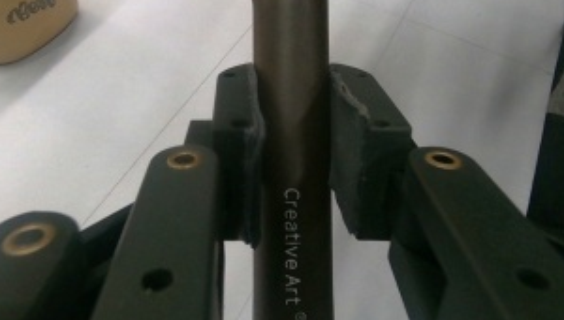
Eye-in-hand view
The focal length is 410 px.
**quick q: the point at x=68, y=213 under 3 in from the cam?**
No

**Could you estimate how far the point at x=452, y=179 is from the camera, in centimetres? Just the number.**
7.5

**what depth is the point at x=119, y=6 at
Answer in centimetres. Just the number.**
28.9

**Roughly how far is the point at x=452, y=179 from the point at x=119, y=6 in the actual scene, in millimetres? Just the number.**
286

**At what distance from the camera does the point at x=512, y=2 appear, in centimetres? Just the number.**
31.9

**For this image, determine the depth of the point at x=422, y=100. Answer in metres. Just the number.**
0.263

